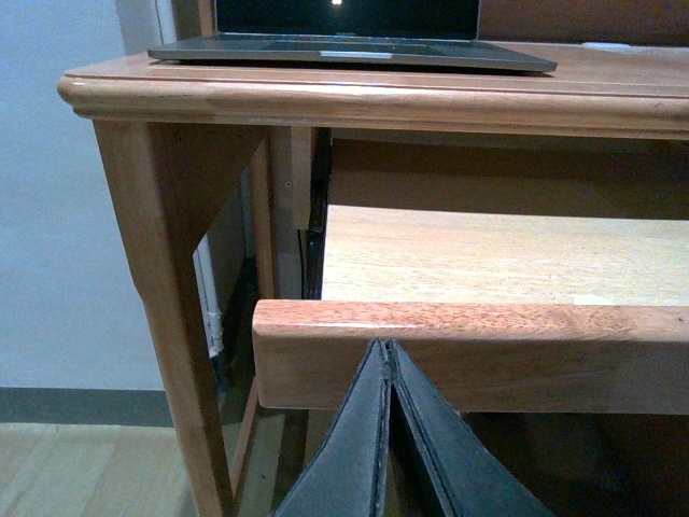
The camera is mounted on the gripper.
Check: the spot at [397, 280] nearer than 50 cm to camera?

Yes

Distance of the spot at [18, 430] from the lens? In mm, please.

About 901 mm

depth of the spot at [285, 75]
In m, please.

About 0.272 m

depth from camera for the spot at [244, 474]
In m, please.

About 0.779 m

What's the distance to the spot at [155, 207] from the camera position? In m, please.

About 0.317 m

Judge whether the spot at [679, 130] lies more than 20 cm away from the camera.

Yes

